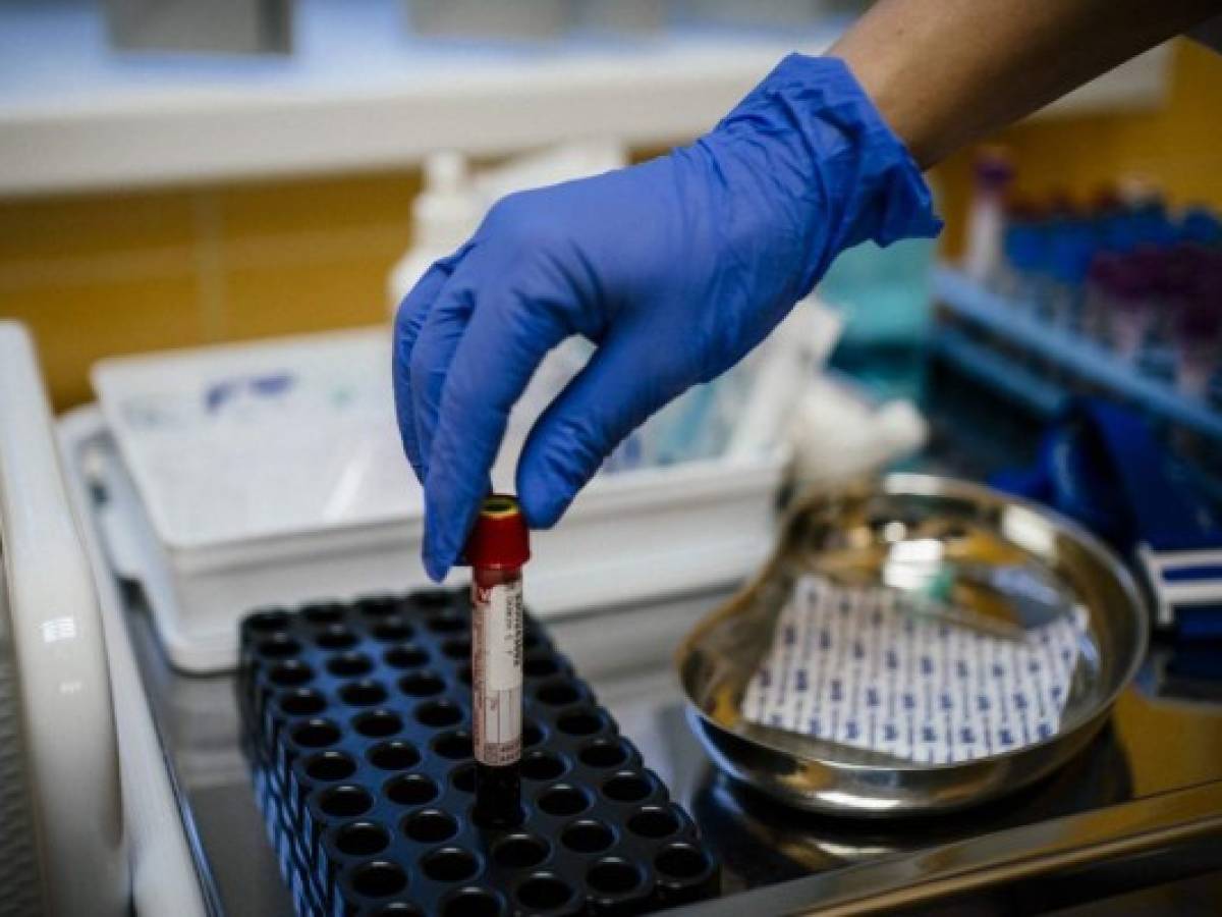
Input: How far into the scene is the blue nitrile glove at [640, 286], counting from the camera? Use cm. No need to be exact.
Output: 64
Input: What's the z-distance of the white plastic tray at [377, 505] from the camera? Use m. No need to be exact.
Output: 0.80
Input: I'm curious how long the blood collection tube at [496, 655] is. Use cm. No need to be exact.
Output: 9
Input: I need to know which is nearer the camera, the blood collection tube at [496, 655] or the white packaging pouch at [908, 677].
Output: blood collection tube
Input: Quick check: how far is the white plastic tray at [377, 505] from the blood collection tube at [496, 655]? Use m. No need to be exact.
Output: 0.18
